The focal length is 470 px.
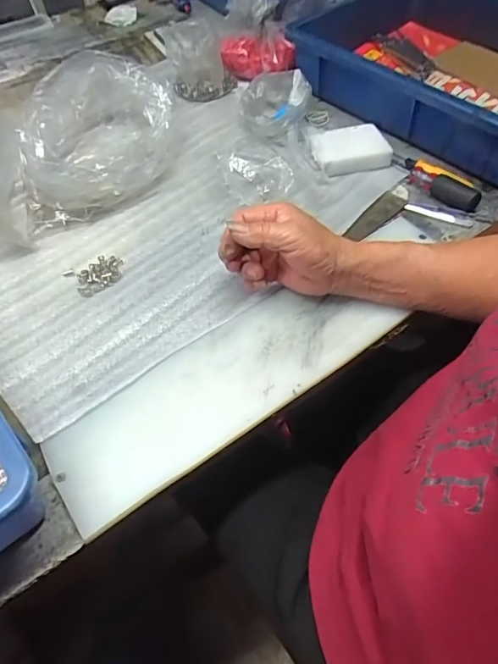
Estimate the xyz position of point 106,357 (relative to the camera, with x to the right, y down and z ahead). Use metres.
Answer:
(-0.123, 0.022, 0.409)

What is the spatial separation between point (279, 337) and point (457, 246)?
0.556ft

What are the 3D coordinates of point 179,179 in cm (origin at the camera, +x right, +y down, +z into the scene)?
(-8.0, -17.5, 54.2)

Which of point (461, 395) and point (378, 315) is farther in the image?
point (378, 315)

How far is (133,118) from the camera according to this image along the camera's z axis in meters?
0.61

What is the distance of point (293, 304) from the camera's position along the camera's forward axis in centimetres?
42.9

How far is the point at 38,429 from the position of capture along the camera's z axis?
36.6 centimetres

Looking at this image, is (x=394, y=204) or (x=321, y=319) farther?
(x=394, y=204)

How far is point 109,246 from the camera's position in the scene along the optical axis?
0.49m

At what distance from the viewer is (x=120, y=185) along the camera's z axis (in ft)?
1.64

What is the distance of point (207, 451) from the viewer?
35.4 centimetres

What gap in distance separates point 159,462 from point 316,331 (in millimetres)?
169

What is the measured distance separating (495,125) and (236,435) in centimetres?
40.5

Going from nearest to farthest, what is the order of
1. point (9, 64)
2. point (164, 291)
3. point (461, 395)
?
point (461, 395)
point (164, 291)
point (9, 64)

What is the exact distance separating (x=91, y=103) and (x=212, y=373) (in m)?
0.41

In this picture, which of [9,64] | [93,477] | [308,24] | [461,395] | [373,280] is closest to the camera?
[461,395]

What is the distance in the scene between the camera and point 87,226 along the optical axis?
50.7 centimetres

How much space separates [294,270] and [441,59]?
0.52 metres

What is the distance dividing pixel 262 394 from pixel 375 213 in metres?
0.25

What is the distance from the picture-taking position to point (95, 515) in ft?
1.08

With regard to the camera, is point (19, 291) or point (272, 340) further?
point (19, 291)

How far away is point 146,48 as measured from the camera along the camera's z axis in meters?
0.75

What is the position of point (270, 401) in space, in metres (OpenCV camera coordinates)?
(0.017, 0.055, 0.374)
